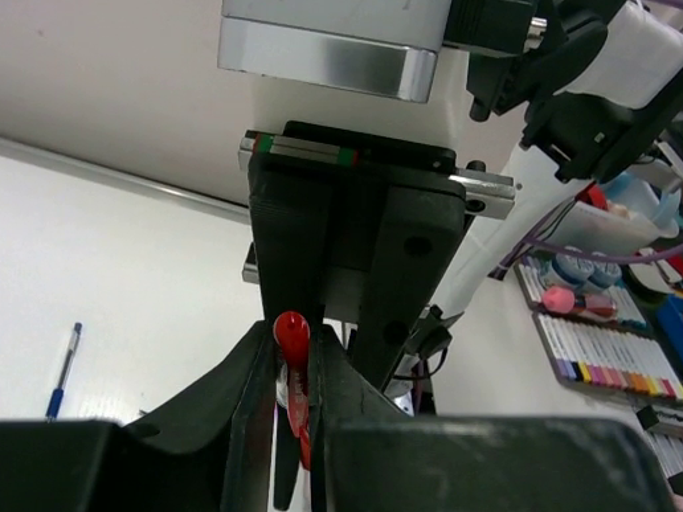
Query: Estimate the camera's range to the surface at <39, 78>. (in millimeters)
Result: 714 mm
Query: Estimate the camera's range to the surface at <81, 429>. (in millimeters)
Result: 35 mm
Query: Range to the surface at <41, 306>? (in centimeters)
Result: 56.3 cm
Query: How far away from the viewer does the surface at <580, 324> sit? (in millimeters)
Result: 919 mm
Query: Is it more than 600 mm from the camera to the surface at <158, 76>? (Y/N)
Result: Y
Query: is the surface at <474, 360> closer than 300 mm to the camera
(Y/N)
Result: N
